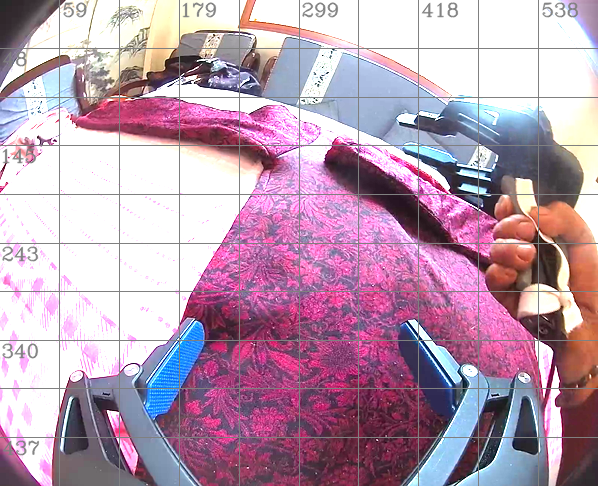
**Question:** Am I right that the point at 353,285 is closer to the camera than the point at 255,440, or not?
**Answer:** No

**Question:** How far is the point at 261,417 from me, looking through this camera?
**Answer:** About 0.083 metres

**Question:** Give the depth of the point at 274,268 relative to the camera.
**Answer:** About 0.143 metres

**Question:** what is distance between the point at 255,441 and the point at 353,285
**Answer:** About 0.110 metres

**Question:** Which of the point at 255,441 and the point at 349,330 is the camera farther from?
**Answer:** The point at 349,330

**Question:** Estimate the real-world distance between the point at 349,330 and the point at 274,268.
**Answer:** About 0.059 metres

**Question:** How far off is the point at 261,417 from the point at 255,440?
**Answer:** About 0.012 metres

